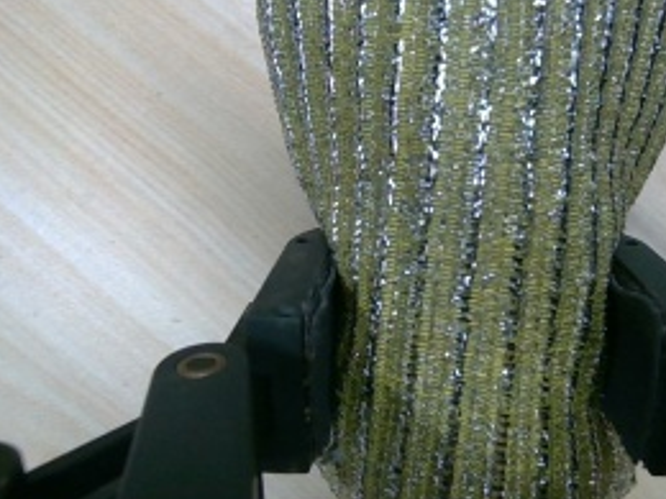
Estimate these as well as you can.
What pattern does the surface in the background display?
A light wood-grain pattern.
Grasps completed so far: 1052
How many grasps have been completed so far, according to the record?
1052 grasps.
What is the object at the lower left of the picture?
It is a black mechanical finger, which appears to be part of the gripper.
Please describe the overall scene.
A black gripper holds a soft, yellowish-green fabric item with shiny silver stripes between its two fingers. Beneath it is a pale surface with a wood-like grain.
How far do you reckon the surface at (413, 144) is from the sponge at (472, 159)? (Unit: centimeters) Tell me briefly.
About 0.8 centimeters apart.
